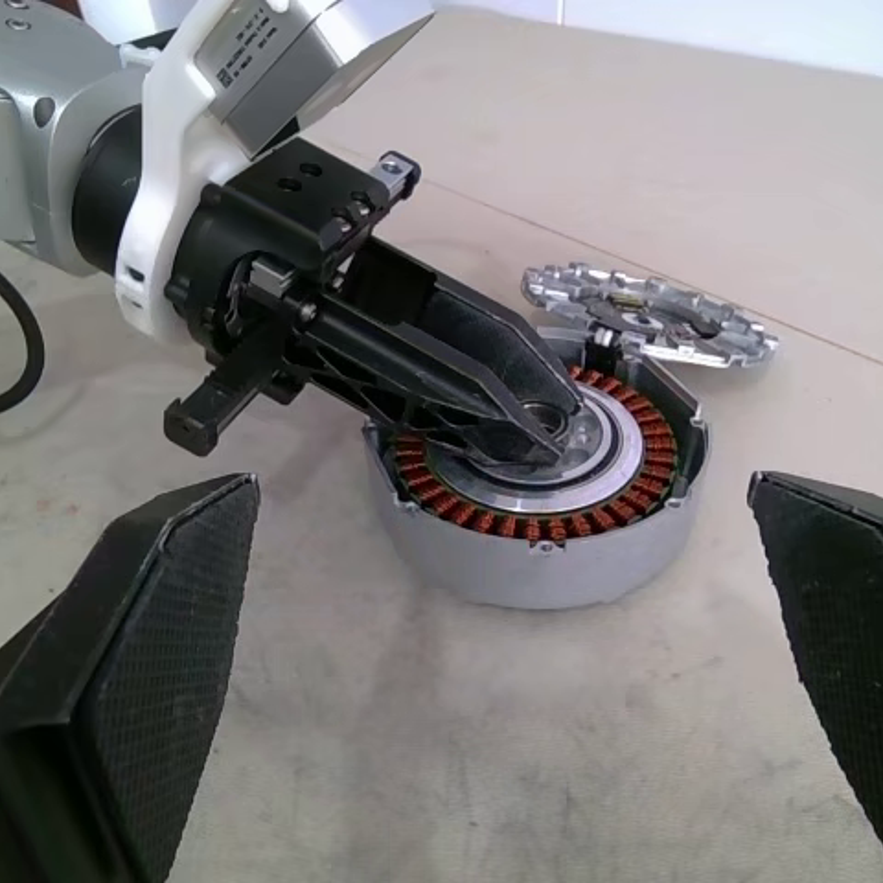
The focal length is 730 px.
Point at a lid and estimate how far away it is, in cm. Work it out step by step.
Location: (666, 322)
Edges: (526, 295), (777, 343)
Size in pixels = √((777 − 526)² + (343 − 295)²) = 256 px
True size ≈ 9.2 cm
Distance = focal length × true size ÷ size in pixels = 730 × 9.2 ÷ 256 = 26.2 cm
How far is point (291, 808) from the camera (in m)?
0.150
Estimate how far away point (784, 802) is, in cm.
14.3
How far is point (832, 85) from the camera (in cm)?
50.3
